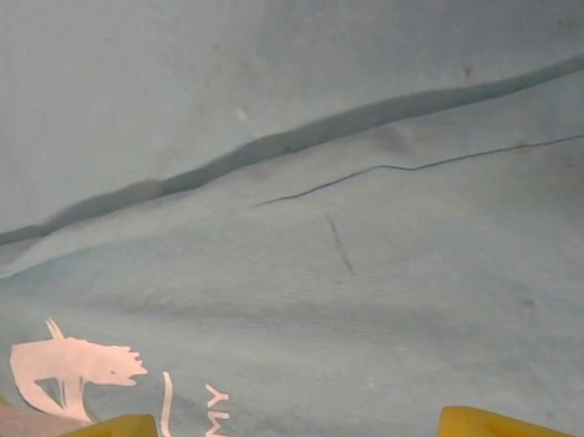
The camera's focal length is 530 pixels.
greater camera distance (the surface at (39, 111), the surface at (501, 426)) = The surface at (39, 111)
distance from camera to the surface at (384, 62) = 146 millimetres
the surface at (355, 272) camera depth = 170 millimetres
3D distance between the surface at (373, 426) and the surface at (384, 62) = 123 millimetres
